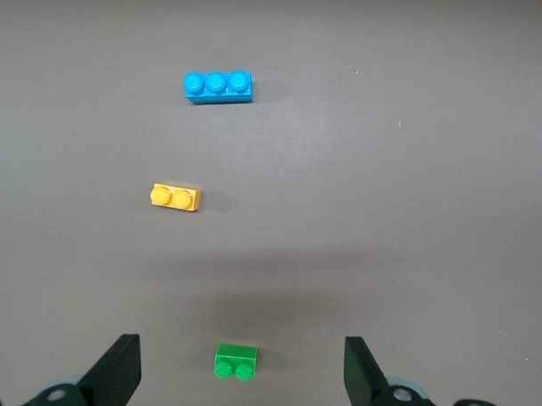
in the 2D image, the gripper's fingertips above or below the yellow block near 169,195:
below
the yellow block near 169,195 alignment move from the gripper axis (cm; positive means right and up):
[-13.0, 5.7]
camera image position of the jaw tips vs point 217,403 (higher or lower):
higher
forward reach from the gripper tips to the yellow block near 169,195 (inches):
13.3
